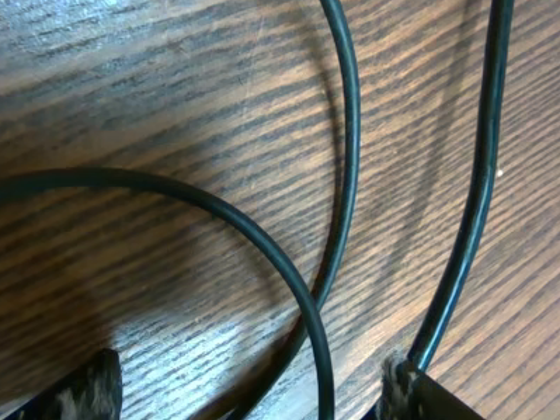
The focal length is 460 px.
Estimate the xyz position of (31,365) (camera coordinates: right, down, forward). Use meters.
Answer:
(-0.051, 0.032, 0.091)

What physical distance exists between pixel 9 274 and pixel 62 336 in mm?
17

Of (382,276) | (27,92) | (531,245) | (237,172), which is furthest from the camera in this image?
(531,245)

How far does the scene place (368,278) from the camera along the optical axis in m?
0.123

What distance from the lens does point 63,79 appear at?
83 mm

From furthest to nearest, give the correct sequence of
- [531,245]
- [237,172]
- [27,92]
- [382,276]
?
[531,245], [382,276], [237,172], [27,92]

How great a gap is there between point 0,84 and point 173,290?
53 mm

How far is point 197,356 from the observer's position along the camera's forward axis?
10.6cm

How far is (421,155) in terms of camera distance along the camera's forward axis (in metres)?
0.122

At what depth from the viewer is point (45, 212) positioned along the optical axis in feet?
0.284

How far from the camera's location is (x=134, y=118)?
90mm

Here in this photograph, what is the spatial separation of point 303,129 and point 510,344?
107 millimetres

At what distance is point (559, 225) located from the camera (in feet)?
0.499

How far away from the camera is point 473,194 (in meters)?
0.131

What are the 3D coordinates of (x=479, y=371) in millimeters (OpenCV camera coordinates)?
(65, 53, 151)

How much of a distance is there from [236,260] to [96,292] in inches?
1.24

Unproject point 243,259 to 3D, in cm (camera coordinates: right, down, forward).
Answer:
(-0.9, 1.1, 10.6)

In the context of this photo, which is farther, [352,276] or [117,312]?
[352,276]

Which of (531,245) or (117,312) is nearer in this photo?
(117,312)

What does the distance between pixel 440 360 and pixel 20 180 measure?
125mm

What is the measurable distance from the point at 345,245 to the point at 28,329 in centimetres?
7.5

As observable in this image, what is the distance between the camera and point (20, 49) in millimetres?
79
